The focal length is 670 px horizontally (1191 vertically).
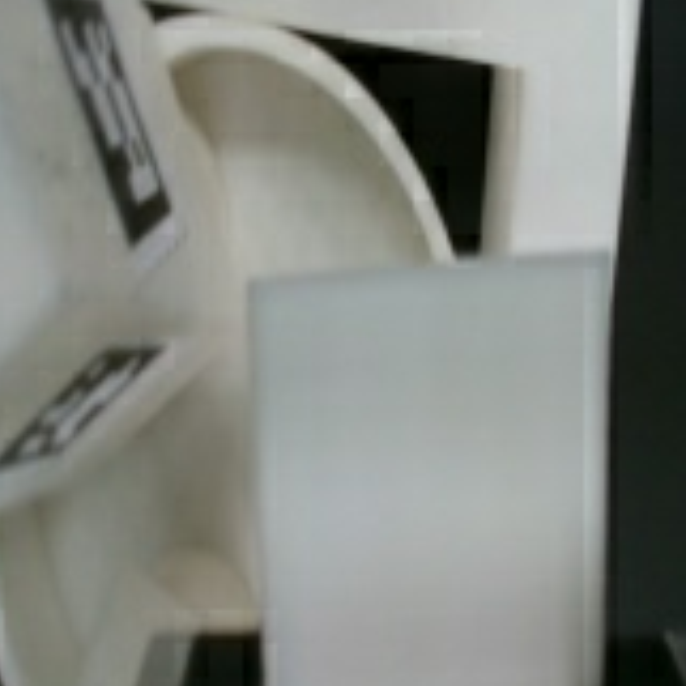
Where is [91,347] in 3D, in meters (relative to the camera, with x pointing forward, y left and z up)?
(0.092, 0.033, 0.000)

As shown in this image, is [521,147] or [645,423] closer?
[521,147]

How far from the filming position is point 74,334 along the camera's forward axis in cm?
8.3

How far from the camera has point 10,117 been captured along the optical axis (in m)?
0.073

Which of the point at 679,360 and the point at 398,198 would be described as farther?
the point at 679,360

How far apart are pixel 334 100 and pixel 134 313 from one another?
5.8 cm

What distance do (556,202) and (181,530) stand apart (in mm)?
95

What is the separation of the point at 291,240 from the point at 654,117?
0.087 meters

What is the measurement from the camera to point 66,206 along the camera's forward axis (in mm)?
79

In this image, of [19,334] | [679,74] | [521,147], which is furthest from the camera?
[679,74]

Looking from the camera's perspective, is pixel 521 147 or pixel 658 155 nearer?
pixel 521 147

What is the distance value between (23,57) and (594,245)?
0.101 metres

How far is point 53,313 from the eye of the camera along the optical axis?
7.4 cm

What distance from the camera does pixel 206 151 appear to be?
0.147 metres

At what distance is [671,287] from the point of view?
0.161 m

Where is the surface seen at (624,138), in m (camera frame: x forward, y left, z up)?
(0.128, -0.055, 0.023)

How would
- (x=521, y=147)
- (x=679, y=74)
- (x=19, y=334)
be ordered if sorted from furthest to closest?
(x=679, y=74) → (x=521, y=147) → (x=19, y=334)

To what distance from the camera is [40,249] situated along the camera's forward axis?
72mm

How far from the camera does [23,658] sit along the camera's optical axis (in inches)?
5.58

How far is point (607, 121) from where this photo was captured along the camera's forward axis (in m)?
0.128

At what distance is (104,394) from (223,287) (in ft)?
0.124

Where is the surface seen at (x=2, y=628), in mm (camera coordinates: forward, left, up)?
(139, 67, -32)

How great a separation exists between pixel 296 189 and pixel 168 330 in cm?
4.4
